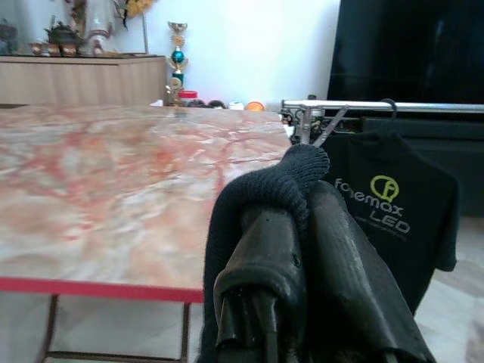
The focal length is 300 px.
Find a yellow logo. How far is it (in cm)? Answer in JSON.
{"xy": [390, 192], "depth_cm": 76.9}
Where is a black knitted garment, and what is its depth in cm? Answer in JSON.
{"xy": [281, 185], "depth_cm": 7.6}
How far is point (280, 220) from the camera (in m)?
0.071
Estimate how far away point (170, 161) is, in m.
0.538
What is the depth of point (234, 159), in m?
0.564
